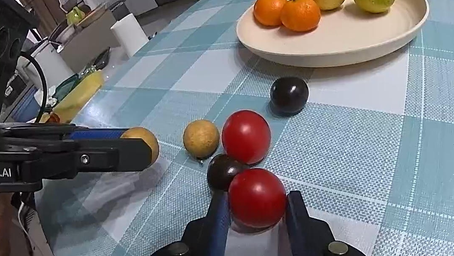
Suppose someone insists the small orange fruit at x=268, y=6 is not closer to the camera than the red tomato at x=245, y=134. Are they right or wrong?
[a] wrong
[b] right
b
If you index the photo as a matrix with rows counted from the top, does the red tomato at x=245, y=134 sit in a later row than the small orange fruit at x=268, y=6?
[a] no
[b] yes
b
If the robot shifts sideways to the camera's right, does it go away from or toward the plate at x=348, y=35?
[a] away from
[b] toward
b
If the arm drove the camera straight at either of the red tomato at x=245, y=134 or the small orange fruit at x=268, y=6 at the same speed, which would leave less time to stop before impact?
[a] the red tomato
[b] the small orange fruit
a
Taking max over x of the image's centre point and the plate at x=348, y=35, which would be picked, the centre or the object?
[a] the centre
[b] the object
b
To crop the small orange fruit at x=268, y=6 out of the photo while keeping the red tomato at x=245, y=134, which edge should you trim from: bottom or top?
[a] top
[b] bottom
a
